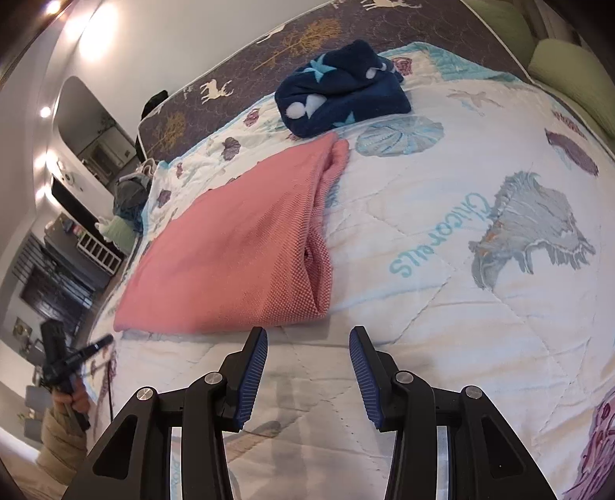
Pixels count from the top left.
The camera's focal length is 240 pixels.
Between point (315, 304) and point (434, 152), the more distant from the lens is point (434, 152).
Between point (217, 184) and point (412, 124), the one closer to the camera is point (412, 124).
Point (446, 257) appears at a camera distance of 122 mm.
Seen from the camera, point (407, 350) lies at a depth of 102 mm.
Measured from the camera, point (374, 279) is 137 mm away.
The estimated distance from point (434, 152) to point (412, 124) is 84 mm.
